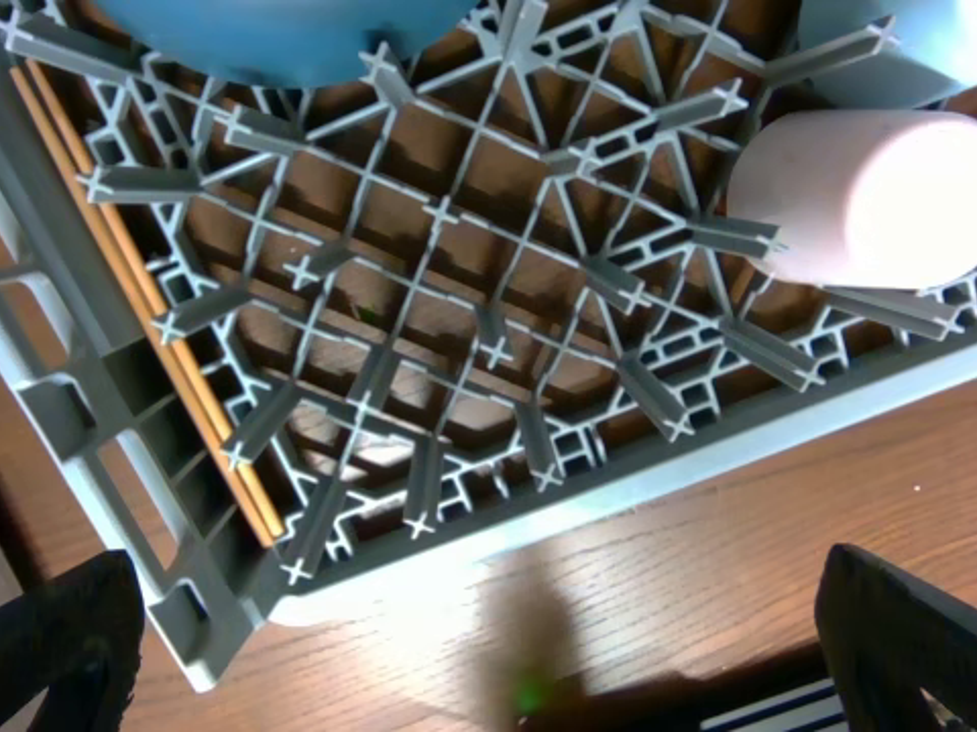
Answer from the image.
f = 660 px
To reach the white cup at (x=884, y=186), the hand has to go right.
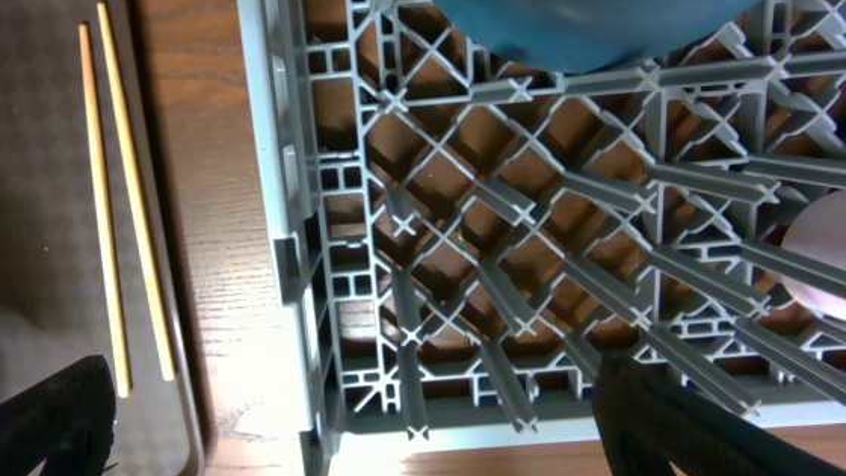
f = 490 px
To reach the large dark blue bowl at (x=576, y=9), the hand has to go right.
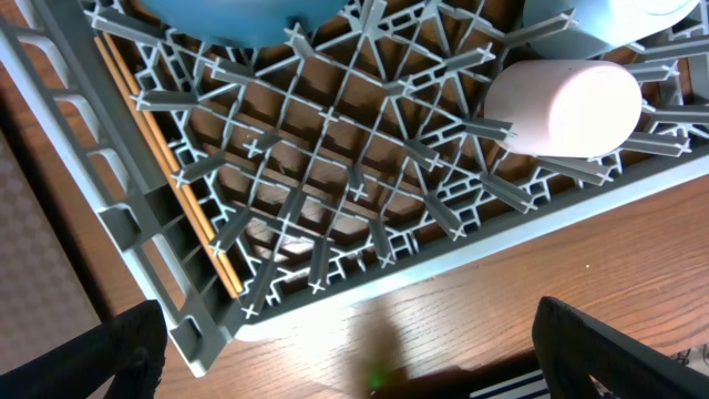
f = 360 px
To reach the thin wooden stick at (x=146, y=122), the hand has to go left.
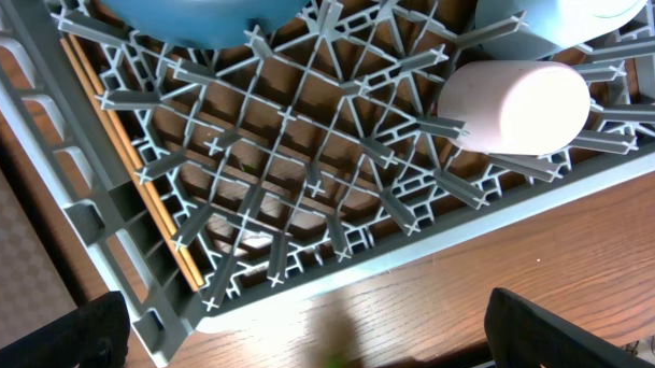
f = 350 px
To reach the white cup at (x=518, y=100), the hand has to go right.
